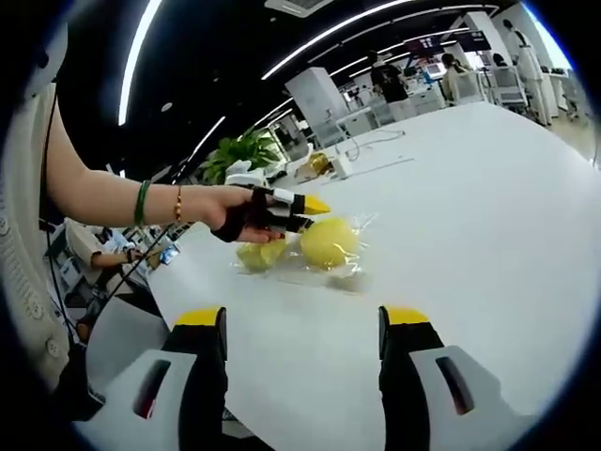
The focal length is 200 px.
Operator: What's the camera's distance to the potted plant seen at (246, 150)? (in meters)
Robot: 0.816 m.
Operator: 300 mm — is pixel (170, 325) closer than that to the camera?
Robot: No.
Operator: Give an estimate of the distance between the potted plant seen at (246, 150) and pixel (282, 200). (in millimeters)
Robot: 620 mm.
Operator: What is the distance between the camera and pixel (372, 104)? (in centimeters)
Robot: 263.2 cm.
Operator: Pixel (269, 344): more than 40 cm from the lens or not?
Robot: No.
